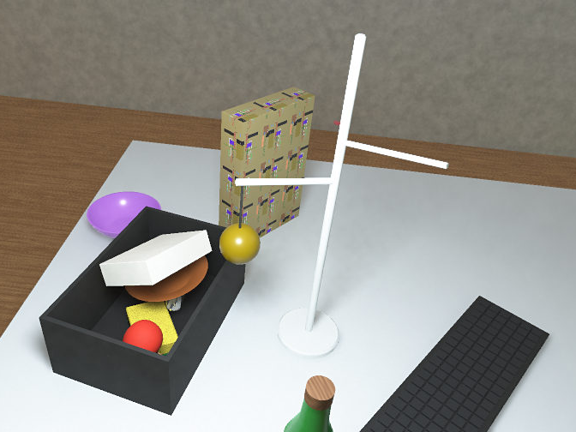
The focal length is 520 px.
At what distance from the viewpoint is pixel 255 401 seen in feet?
2.533

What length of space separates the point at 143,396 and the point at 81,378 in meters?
0.105

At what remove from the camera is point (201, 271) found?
86.3 cm

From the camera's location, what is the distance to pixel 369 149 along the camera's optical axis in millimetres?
650

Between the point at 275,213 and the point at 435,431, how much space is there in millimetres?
522

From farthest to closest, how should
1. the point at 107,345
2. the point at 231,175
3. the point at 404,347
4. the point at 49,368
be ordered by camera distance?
1. the point at 231,175
2. the point at 404,347
3. the point at 49,368
4. the point at 107,345

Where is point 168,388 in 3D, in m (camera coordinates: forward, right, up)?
(0.701, -0.164, -0.236)

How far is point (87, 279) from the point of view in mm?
790

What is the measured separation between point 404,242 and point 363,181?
24.7 centimetres

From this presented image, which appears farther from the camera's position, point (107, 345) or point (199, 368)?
point (199, 368)

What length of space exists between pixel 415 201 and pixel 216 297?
0.639 metres

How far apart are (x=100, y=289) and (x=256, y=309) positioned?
0.271 metres

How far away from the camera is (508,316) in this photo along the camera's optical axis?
954mm

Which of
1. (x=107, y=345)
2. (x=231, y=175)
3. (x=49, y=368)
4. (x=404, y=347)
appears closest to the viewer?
(x=107, y=345)

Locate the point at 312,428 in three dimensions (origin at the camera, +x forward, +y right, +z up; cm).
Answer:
(54.5, 2.5, -22.2)

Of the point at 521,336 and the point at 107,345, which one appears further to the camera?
the point at 521,336

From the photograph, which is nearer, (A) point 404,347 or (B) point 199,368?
(B) point 199,368

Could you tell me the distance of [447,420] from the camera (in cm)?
76.4

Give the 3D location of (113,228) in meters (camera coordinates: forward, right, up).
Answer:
(1.063, -0.364, -0.026)

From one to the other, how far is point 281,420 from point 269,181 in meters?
0.352

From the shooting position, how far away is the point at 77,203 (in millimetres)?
2537

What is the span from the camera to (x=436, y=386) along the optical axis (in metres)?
0.811

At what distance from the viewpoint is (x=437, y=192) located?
1.315 metres
